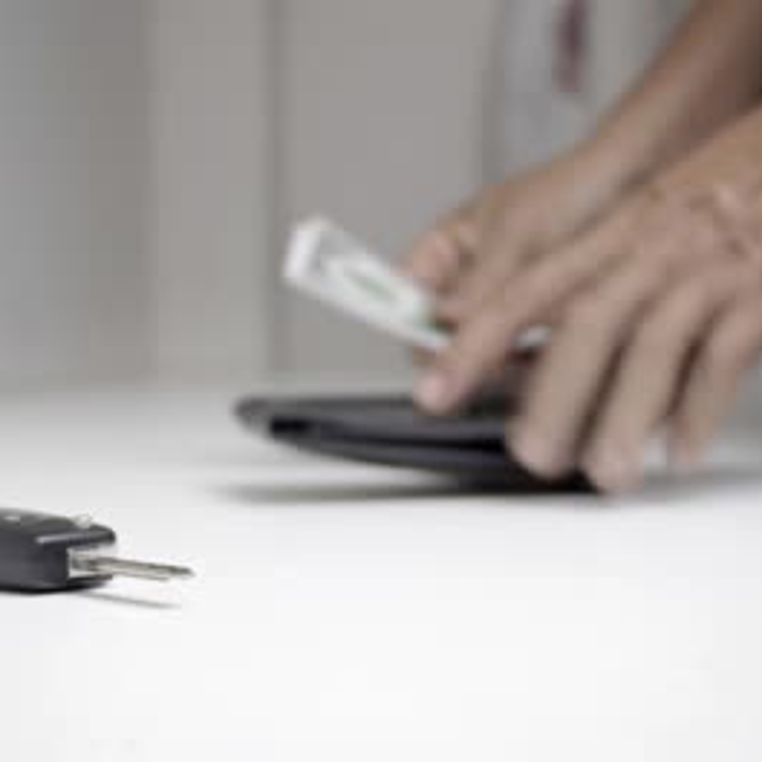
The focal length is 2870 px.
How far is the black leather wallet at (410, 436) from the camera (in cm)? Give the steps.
Edges: (245, 426), (577, 473)
True size ~ 12.8 cm
Apparent size = sqrt((577 - 245)**2 + (473 - 426)**2) = 335 px
Distance = focal length * true size / apparent size = 2870 * 12.8 / 335 = 109.7 cm
